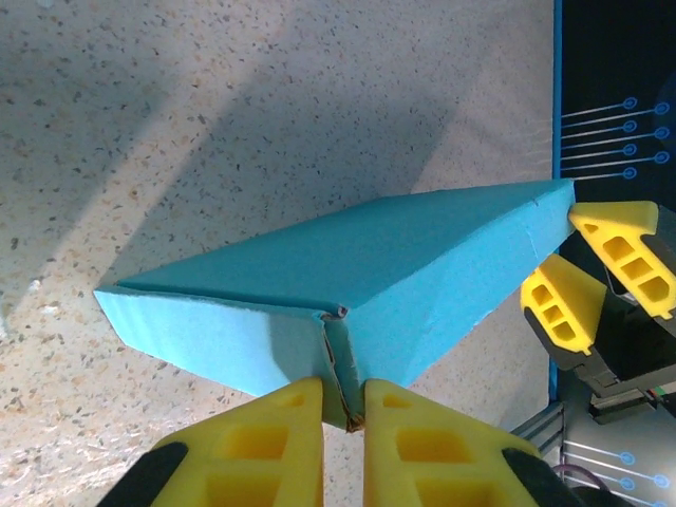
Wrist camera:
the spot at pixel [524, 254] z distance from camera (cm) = 17.3
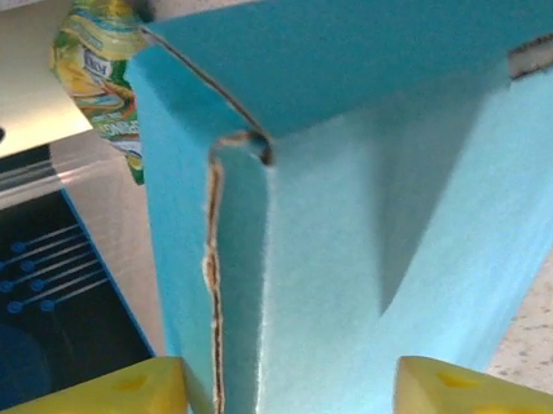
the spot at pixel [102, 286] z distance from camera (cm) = 79.9
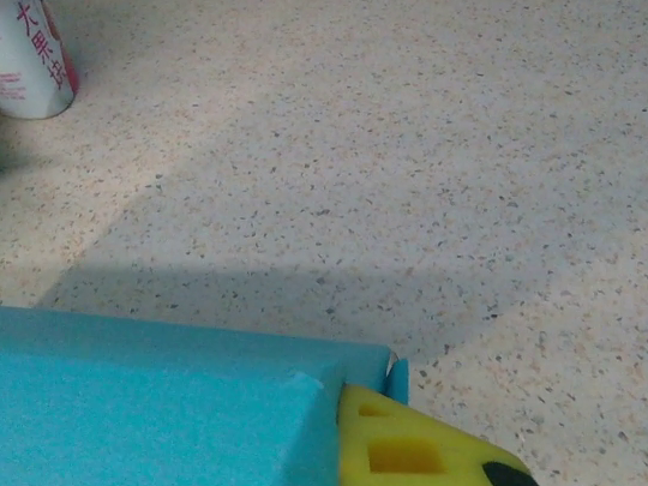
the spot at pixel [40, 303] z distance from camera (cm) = 24.2
